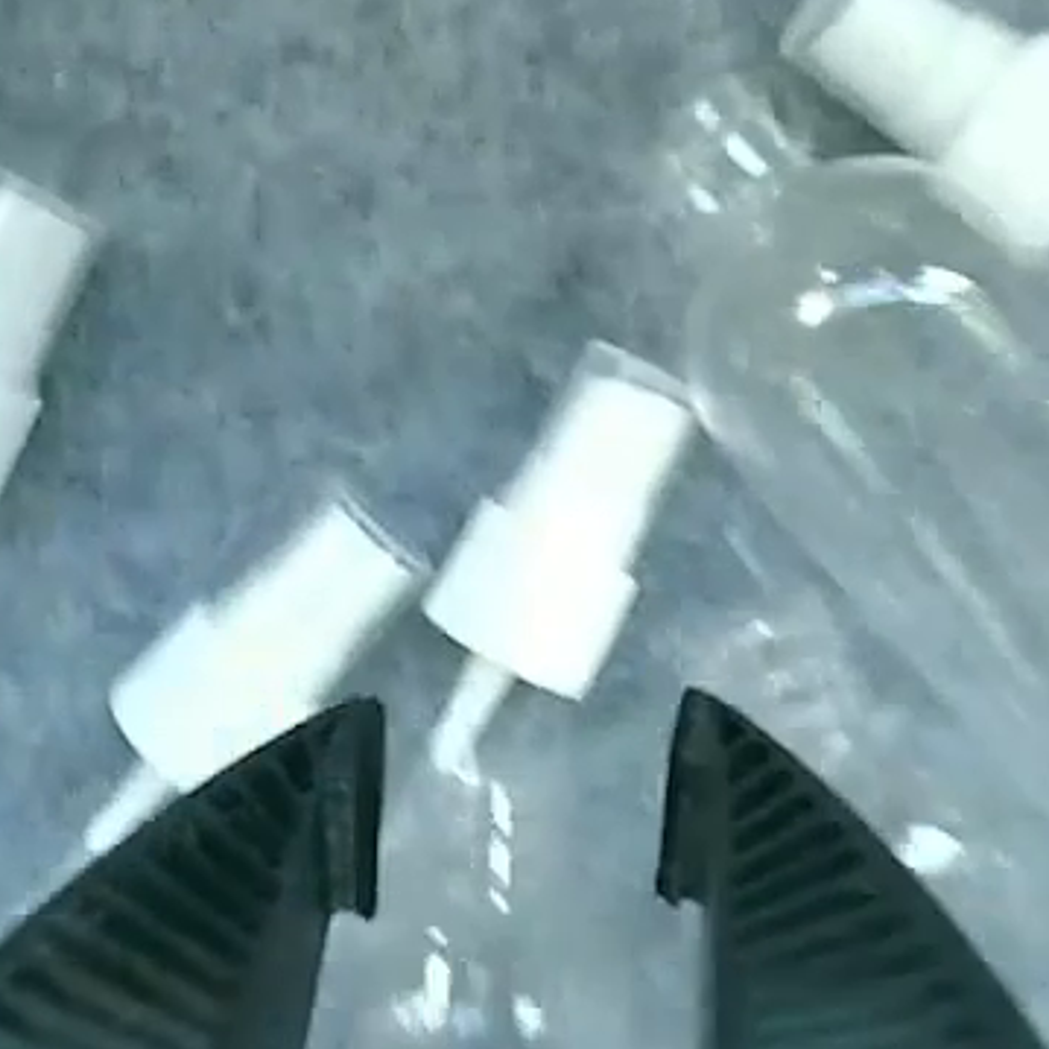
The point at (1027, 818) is 0.0 centimeters above the table.
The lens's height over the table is 17.6 centimeters.
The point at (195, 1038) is 9.5 centimeters above the table.
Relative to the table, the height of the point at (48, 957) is 9.0 centimeters.
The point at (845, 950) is 8.2 centimeters above the table.
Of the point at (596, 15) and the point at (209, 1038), the point at (596, 15) is lower.
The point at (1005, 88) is 1.8 centimeters above the table.
